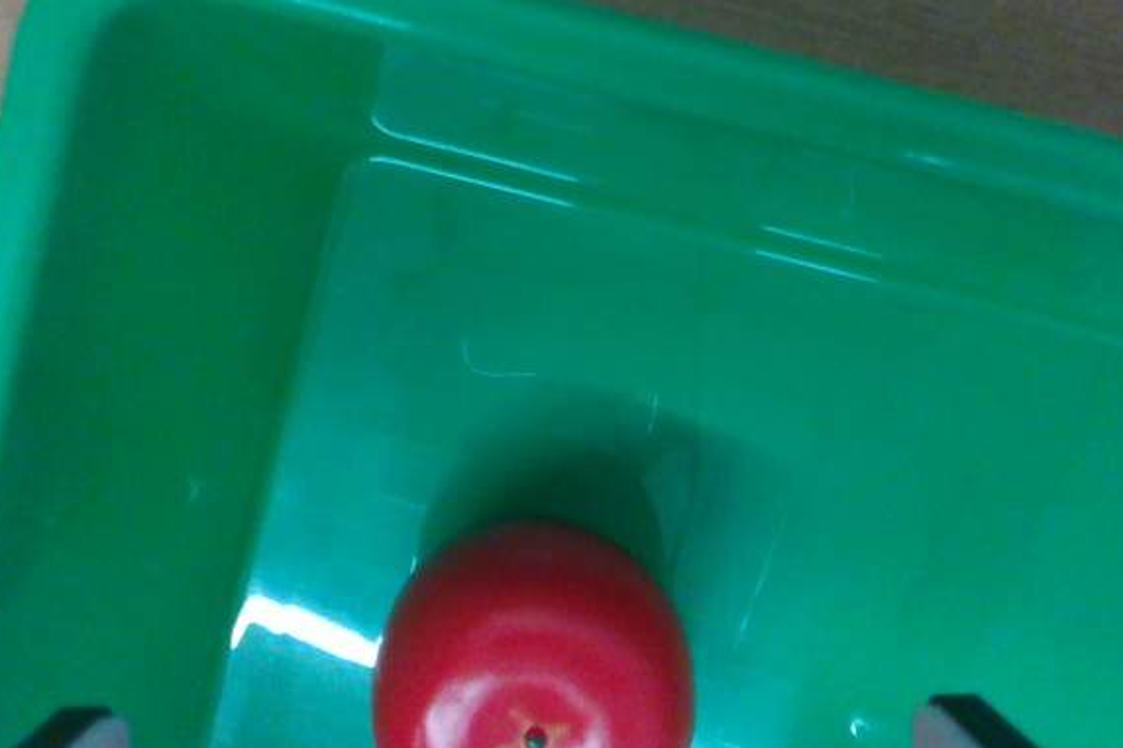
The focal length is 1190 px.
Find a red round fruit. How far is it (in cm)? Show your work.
Position in the image: (531, 641)
Opposite edges: (383, 638), (684, 638)
Span in pixels = 684 - 383 = 301 px
True span ≈ 6.8 cm
Depth = focal length * true span / span in pixels = 1190 * 6.8 / 301 = 26.9 cm
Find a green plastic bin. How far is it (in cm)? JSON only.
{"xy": [352, 238], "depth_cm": 31.5}
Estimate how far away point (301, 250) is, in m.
0.301
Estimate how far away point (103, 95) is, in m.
0.190
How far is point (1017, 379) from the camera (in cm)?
31.4
